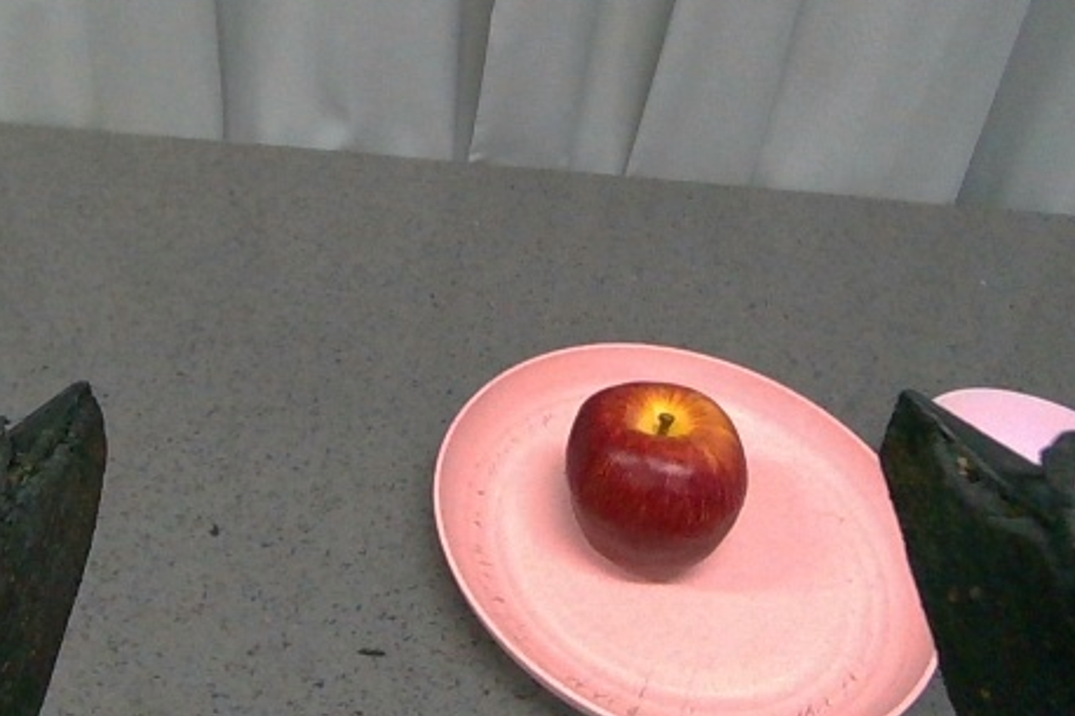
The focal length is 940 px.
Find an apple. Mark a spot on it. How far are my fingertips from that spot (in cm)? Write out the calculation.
Where the fingertips would meet: at (495, 411), depth ≈ 10.2 cm
Apple: at (653, 456), depth ≈ 38.9 cm
Ahead = object depth − fingertip depth = 38.9 − 10.2 = 28.7 cm
Right of the fingertips ≈ 9.5 cm
Down from the fingertips ≈ 7.1 cm
Total distance = √(ahead² + right² + down²) = √(28.7² + 9.5² + 7.1²) = 31.1 cm
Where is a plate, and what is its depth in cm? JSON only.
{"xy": [789, 649], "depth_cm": 39.6}
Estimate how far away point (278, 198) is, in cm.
69.4
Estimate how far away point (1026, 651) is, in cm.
7.9
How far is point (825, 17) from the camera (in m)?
0.680
